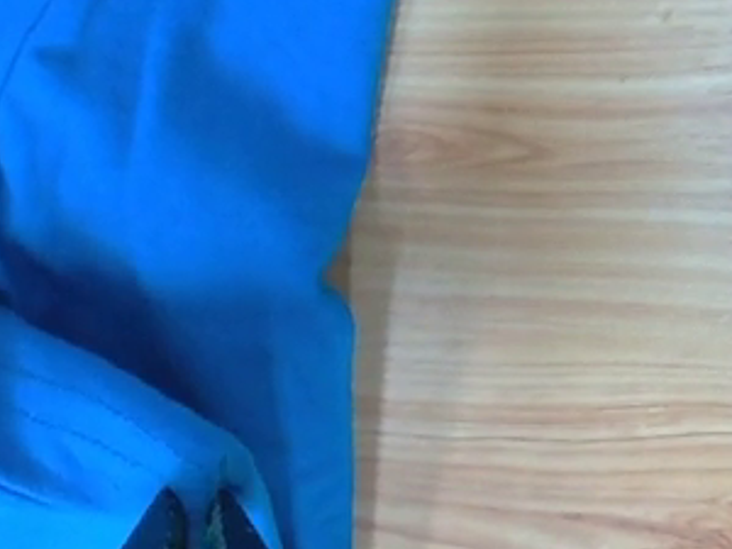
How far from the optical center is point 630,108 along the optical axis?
0.158m

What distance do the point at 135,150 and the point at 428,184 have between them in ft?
0.165

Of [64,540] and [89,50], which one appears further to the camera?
[64,540]

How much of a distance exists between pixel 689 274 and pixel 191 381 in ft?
0.296

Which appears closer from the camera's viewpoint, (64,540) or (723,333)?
(723,333)

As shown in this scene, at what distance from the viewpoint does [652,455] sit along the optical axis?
187 millimetres

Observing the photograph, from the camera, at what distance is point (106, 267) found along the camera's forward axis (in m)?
0.172

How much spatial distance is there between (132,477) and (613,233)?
91 millimetres

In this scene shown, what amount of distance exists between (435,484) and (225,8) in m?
0.104

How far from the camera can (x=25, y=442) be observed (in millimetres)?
165

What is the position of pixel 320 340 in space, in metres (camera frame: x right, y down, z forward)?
(-0.009, 0.012, 0.177)

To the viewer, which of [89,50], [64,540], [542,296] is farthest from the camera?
[64,540]

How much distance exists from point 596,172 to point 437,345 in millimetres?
42

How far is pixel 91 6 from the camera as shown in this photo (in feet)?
0.494

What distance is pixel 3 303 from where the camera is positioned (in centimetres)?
18.0

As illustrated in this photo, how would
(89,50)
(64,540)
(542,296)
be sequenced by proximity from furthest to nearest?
(64,540) > (542,296) > (89,50)

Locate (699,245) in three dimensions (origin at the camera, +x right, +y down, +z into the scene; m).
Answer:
(0.054, -0.004, 0.167)

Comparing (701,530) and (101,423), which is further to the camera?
(701,530)

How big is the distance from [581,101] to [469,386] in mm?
57

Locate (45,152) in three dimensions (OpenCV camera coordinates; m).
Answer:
(-0.056, -0.022, 0.162)

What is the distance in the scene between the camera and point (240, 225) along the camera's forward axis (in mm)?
164

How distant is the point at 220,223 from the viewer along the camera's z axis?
16.4 centimetres

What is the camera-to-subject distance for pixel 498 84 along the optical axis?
0.159 metres
